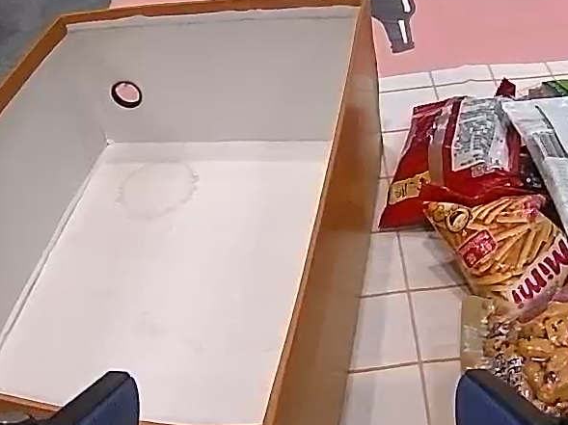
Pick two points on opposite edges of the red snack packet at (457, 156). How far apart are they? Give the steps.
Real size ≈ 8.0 cm
Edge pixels: (395, 172), (520, 141)
Size in the image = √((520 − 395)² + (172 − 141)²) = 129 px
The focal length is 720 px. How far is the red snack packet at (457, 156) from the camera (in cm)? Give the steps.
Depth = focal length × real size / size in the image = 720 × 8.0 / 129 = 44.7 cm
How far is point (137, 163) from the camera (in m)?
0.508
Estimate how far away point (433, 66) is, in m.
0.559
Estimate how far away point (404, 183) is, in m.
0.438
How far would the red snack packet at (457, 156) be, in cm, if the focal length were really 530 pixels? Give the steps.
Depth = focal length × real size / size in the image = 530 × 8.0 / 129 = 32.9 cm
